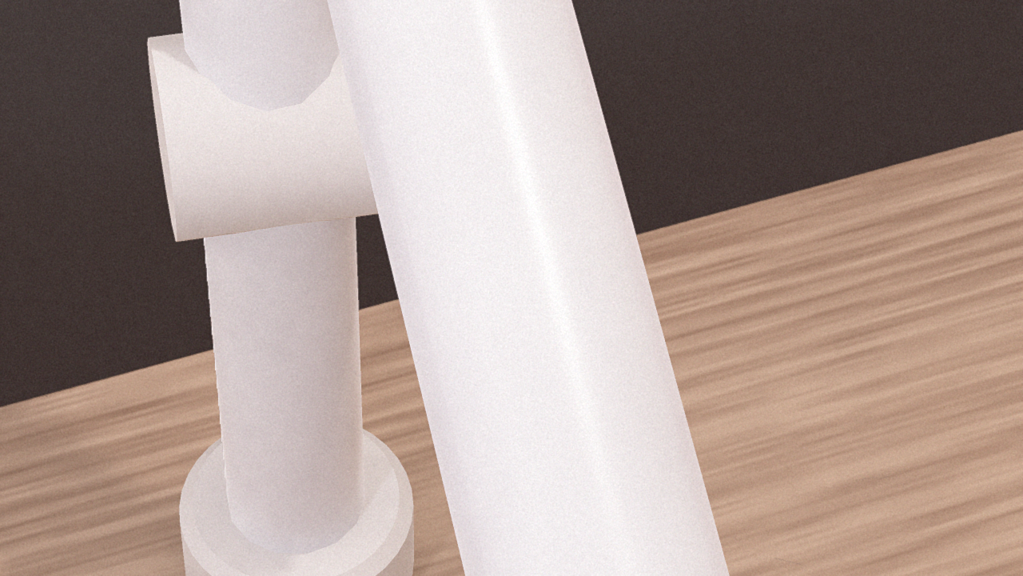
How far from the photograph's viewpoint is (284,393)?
34.01 inches

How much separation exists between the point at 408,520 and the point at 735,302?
6.01 inches

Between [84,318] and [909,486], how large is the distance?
62.3 cm

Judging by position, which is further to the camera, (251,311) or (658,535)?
(251,311)

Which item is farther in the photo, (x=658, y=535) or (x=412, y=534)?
(x=412, y=534)

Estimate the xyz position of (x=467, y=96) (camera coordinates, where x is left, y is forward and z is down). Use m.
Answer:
(0.007, 0.507, -0.030)

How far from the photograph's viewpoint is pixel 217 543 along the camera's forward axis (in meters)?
0.923

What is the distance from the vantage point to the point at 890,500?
3.215 ft

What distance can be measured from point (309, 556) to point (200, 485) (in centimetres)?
4.1

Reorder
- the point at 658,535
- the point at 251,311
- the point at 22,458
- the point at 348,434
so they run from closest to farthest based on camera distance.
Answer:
1. the point at 658,535
2. the point at 251,311
3. the point at 348,434
4. the point at 22,458

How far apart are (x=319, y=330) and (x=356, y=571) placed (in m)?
0.100

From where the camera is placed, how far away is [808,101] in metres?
1.586

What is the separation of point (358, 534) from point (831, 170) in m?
0.750

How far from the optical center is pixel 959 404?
1.004 metres

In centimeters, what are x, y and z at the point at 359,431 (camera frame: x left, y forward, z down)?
(4.3, 90.4, 4.0)

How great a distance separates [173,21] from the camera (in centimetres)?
138.9

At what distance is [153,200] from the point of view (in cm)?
147.0

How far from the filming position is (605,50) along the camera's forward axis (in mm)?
1503

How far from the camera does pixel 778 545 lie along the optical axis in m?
0.969

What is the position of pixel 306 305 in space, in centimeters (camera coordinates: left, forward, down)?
(5.3, 83.8, 0.4)

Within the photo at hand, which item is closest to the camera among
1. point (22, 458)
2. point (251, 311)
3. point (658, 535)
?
point (658, 535)

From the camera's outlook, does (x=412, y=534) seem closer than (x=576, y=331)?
No

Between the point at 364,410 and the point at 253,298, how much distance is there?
170 mm
